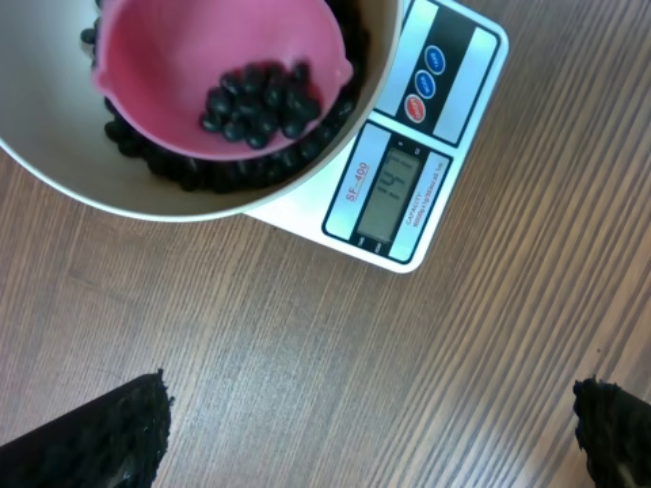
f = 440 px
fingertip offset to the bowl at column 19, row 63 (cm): 15 to the left, then 6 up, then 13 forward
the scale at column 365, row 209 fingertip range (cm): 17
